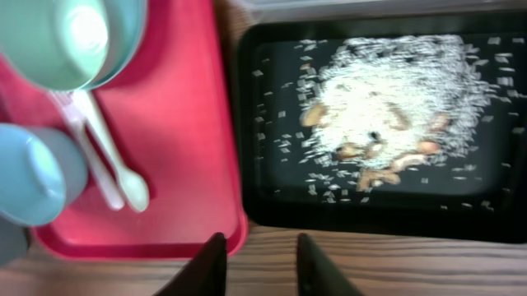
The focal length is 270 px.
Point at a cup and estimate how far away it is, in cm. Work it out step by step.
Pixel: (43, 164)
Edge pixels: (44, 128), (44, 224)
Apparent size = 224 - 128 = 96 px
True size ≈ 11.2 cm
Distance = focal length · true size / apparent size = 270 · 11.2 / 96 = 31.5 cm
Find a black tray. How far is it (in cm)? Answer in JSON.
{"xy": [403, 210], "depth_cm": 27.2}
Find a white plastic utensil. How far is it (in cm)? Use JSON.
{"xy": [130, 181], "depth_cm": 31.0}
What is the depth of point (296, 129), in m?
0.269
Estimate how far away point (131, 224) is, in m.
0.339
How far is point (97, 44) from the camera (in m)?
0.278
